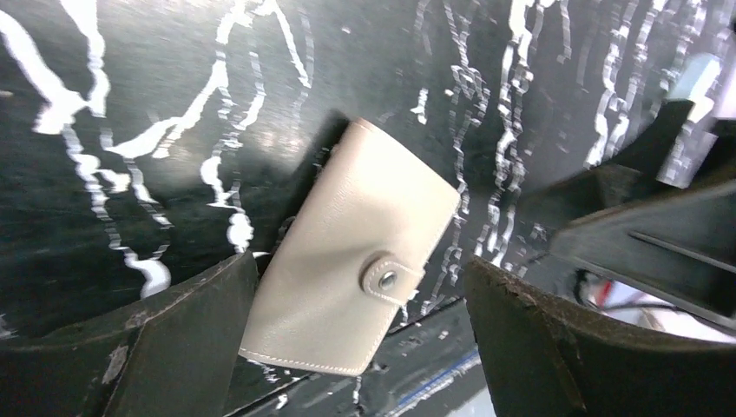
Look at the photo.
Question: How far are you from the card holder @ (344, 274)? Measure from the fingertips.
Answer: 14 mm

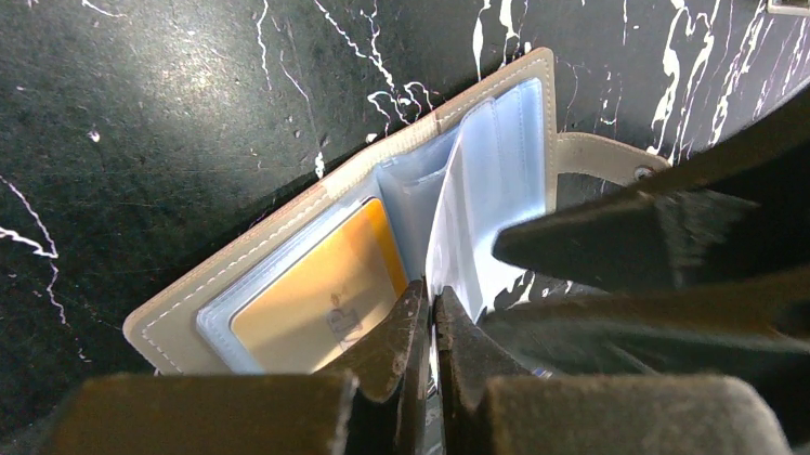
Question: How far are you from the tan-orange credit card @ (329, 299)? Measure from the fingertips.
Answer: 31 mm

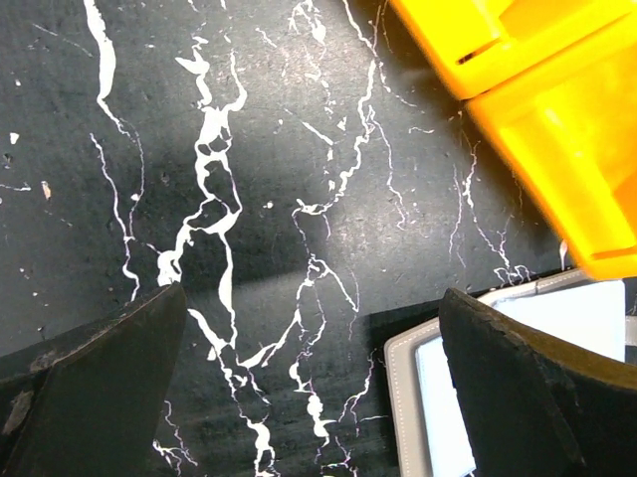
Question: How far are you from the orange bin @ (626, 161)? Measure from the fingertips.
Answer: 210 mm

